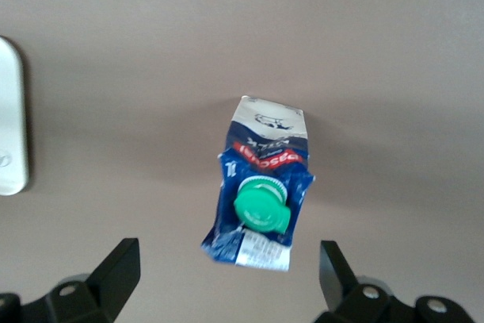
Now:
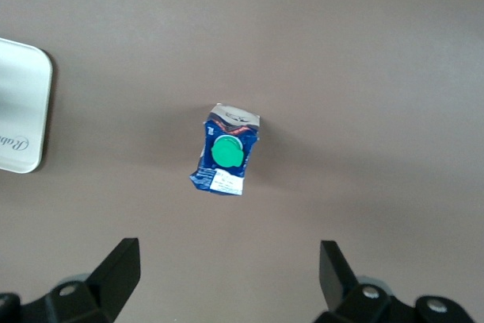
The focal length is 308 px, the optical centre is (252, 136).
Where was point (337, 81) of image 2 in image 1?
[420, 53]
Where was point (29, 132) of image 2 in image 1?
[8, 144]
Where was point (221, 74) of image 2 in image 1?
[246, 55]
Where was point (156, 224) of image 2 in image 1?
[175, 249]
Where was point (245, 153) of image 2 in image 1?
[294, 209]
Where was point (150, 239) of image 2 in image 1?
[170, 266]
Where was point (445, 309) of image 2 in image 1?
on the gripper
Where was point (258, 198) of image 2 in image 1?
[304, 218]
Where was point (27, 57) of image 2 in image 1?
out of view
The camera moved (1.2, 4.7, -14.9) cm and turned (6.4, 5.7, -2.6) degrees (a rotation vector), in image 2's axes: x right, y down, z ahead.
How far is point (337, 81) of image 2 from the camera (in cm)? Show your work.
Same point in image 1: (420, 53)
Lens distortion: small
Without the rotation = (420, 53) rotated by (-6.4, -5.7, 2.6) degrees = (382, 98)
Parallax in x = 382 - 337 = 45 px
Pixels from centre = 382 - 252 = 130 px
Depth = (focal length · move right - pixels from centre · move ahead) / parallax = (308 · 1.2 - 130 · (-14.9)) / 45 = (369.6 - (-1937)) / 45 = 2306.6 / 45 = 51.3 cm
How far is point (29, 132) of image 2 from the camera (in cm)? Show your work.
Same point in image 1: (8, 144)
Lens distortion: small
Without the rotation = (8, 144) rotated by (-6.4, -5.7, 2.6) degrees = (-49, 168)
Parallax in x = -49 - 29 = -78 px
Pixels from centre = -49 - 252 = -301 px
Depth = (focal length · move right - pixels from centre · move ahead) / parallax = (308 · 1.2 - (-301) · (-14.9)) / (-78) = (369.6 - 4484.9) / (-78) = -4115.3 / (-78) = 52.8 cm
